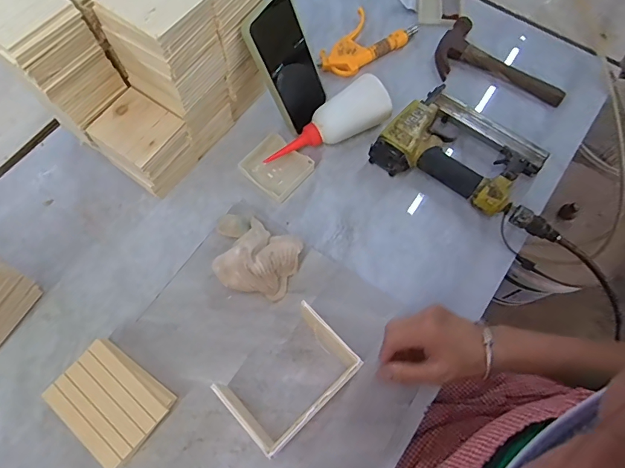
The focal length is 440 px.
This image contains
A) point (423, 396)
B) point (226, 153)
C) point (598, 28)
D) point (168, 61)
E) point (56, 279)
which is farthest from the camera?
point (598, 28)

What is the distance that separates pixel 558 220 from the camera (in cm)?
95.8

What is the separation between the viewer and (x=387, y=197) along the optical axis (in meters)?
0.563

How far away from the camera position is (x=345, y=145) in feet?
1.955

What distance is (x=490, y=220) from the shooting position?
55.2 cm

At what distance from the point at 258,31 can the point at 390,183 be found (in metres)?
0.253

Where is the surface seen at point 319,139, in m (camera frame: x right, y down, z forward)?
(0.009, -0.123, 0.570)

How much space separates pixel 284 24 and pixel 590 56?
18.25 inches

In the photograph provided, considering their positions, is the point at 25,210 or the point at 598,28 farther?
the point at 598,28

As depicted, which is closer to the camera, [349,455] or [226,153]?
[349,455]

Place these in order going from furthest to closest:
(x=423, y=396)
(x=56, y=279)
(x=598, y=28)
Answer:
(x=598, y=28), (x=56, y=279), (x=423, y=396)

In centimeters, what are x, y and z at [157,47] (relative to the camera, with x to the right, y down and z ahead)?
(-14.1, -17.1, 39.8)

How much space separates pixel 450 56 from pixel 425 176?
0.674 ft

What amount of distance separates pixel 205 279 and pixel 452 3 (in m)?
0.557

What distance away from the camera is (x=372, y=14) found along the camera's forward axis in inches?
26.86

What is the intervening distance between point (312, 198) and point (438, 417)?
11.79 inches

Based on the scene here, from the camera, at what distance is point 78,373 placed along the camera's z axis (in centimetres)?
44.7

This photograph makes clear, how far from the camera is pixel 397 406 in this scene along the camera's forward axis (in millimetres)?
463

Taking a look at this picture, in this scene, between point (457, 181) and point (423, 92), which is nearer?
point (457, 181)

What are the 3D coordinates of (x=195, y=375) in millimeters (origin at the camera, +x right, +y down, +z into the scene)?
(-127, 153, 474)

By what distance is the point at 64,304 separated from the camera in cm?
51.1

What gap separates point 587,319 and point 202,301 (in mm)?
1099

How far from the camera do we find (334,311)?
0.501m
